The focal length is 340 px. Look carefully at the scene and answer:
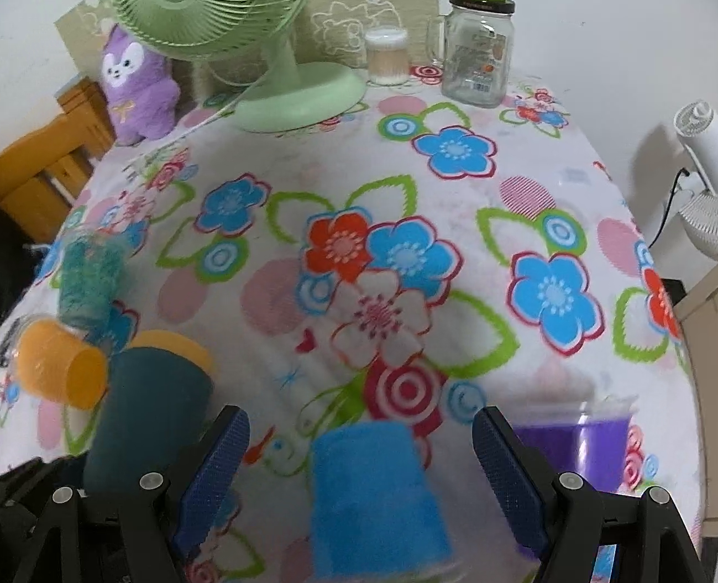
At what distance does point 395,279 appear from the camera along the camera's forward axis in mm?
239

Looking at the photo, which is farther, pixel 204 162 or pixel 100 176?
pixel 100 176

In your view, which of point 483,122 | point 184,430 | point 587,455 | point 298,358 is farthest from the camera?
point 483,122

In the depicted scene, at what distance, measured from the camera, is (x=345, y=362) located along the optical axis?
21.3 cm

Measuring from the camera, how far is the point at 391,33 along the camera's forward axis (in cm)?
34.1

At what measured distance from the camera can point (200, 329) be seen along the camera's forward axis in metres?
0.237

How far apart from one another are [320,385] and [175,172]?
323mm

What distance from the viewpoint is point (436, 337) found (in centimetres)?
21.4

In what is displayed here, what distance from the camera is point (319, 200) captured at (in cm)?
28.8

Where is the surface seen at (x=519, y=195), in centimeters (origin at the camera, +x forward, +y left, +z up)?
(27.1, -14.1, 8.8)

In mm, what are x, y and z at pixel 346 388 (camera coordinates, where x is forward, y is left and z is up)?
(204, 8, -60)

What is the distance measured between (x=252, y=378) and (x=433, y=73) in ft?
1.511

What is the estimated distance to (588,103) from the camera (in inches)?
17.00

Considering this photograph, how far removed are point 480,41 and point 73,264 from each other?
0.452 meters

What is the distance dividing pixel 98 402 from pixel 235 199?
0.225 metres

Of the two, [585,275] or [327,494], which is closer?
[327,494]

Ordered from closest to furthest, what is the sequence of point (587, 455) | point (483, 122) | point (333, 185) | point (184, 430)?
1. point (587, 455)
2. point (184, 430)
3. point (333, 185)
4. point (483, 122)

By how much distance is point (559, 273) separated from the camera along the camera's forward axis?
0.747 ft

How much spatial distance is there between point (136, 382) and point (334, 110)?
34.8 cm

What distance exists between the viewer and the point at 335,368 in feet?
0.693

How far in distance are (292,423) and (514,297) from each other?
17.2 cm

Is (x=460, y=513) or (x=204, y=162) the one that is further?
(x=204, y=162)

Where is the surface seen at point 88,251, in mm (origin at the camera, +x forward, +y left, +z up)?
(223, 231, 40)
